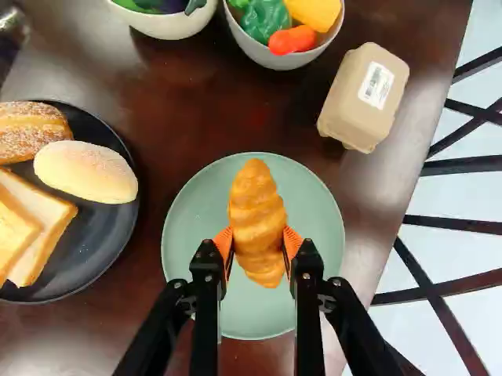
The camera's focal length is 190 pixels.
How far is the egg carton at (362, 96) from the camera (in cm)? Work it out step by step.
True span ≈ 9.5 cm
Edges: (332, 84), (397, 110)
Span in pixels = √((397 − 332)² + (110 − 84)²) = 70 px
Depth = focal length × true span ÷ span in pixels = 190 × 9.5 ÷ 70 = 25.8 cm
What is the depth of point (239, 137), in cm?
28.6
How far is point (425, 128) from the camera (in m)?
0.333
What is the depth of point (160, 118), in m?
0.271
